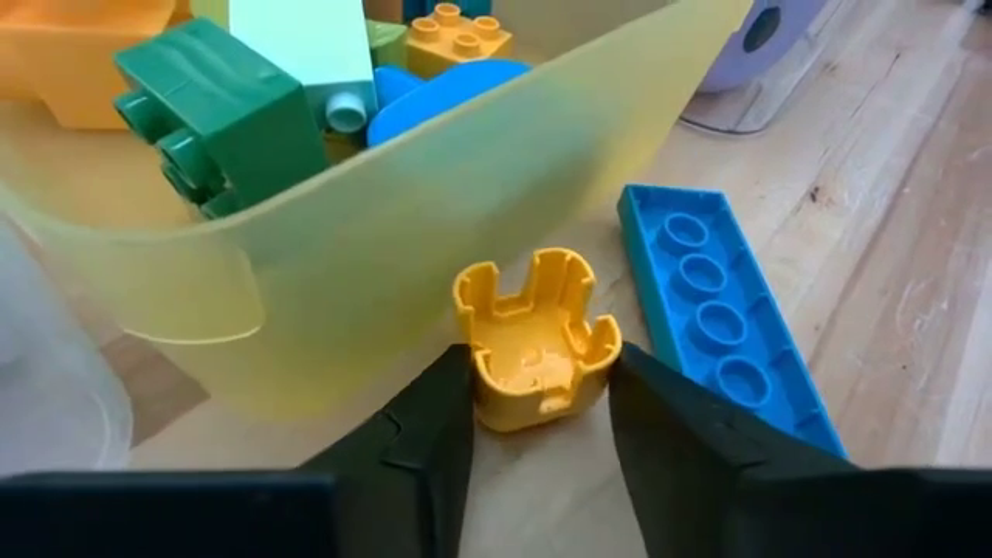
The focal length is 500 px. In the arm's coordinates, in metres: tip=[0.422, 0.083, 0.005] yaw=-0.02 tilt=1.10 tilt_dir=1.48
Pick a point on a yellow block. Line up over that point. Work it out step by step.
Yellow block: at (537, 337)
Where the gripper would land: (545, 371)
Offset right in the image ~ -0.002 m
Offset up in the image ~ 0.007 m
Image right, in the arm's axes = (cos(yaw), sin(yaw)) = (cos(-0.02), sin(-0.02)) = (1.000, -0.020)
Image up, in the arm's axes = (-sin(yaw), cos(yaw)) = (0.020, 1.000)
Move = offset right * image right + offset up * image up = -0.002 * (1.000, -0.020) + 0.007 * (0.020, 1.000) = (-0.002, 0.007) m
Goal = tip + move = (0.422, 0.083) + (-0.002, 0.007) = (0.420, 0.090) m
Length of the move = sqrt((-0.002)**2 + 0.007**2) = 0.007 m
Lined up before moving (within 0.02 m)? 0.007 < 0.02, so yes
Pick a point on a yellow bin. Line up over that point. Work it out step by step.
Yellow bin: at (419, 233)
Where the gripper would land: (545, 371)
Offset right in the image ~ -0.028 m
Offset up in the image ~ 0.005 m
Image right, in the arm's axes = (cos(yaw), sin(yaw)) = (cos(-0.02), sin(-0.02)) = (1.000, -0.020)
Image up, in the arm's axes = (-sin(yaw), cos(yaw)) = (0.020, 1.000)
Move = offset right * image right + offset up * image up = -0.028 * (1.000, -0.020) + 0.005 * (0.020, 1.000) = (-0.028, 0.006) m
Goal = tip + move = (0.422, 0.083) + (-0.028, 0.006) = (0.394, 0.089) m
Length of the move = sqrt((-0.028)**2 + 0.006**2) = 0.029 m
Lined up before moving (within 0.02 m)? 0.029 >= 0.02, so no
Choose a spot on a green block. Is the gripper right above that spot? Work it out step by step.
Green block: at (210, 95)
Where the gripper would land: (545, 371)
Offset right in the image ~ -0.066 m
Offset up in the image ~ 0.023 m
Image right, in the arm's axes = (cos(yaw), sin(yaw)) = (cos(-0.02), sin(-0.02)) = (1.000, -0.020)
Image up, in the arm's axes = (-sin(yaw), cos(yaw)) = (0.020, 1.000)
Move = offset right * image right + offset up * image up = -0.066 * (1.000, -0.020) + 0.023 * (0.020, 1.000) = (-0.066, 0.024) m
Goal = tip + move = (0.422, 0.083) + (-0.066, 0.024) = (0.356, 0.107) m
Length of the move = sqrt((-0.066)**2 + 0.024**2) = 0.070 m
Lined up (within 0.02 m)? 0.070 >= 0.02, so no
